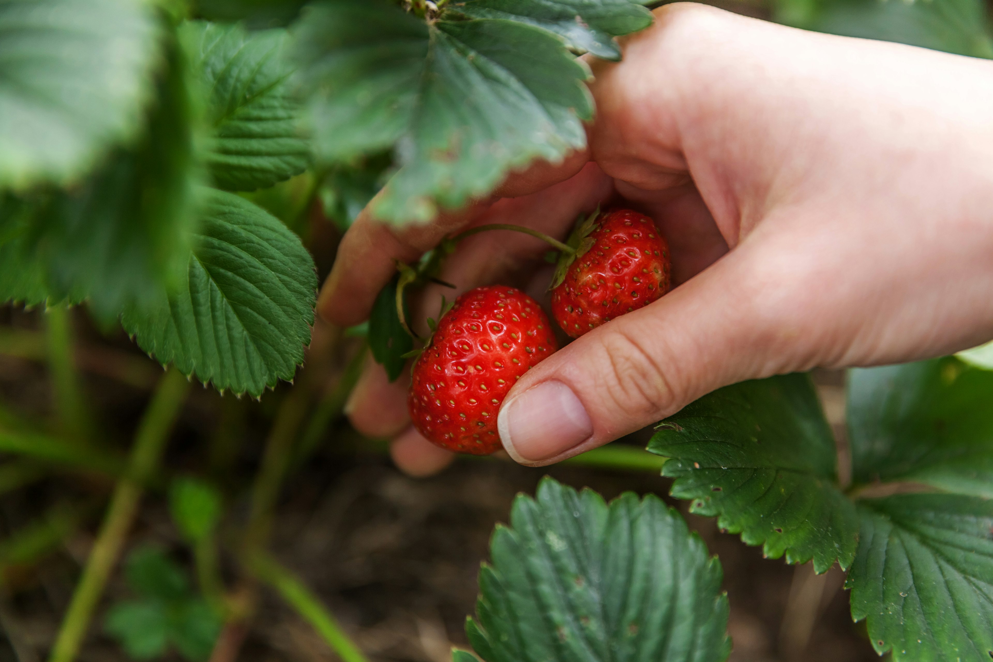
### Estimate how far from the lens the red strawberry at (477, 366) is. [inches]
6.7 inches

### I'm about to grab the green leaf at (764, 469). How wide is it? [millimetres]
42 millimetres

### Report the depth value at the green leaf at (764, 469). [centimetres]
16.8 centimetres

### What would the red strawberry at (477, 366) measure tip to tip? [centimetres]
3.4 centimetres

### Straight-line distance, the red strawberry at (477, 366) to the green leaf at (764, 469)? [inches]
2.3 inches

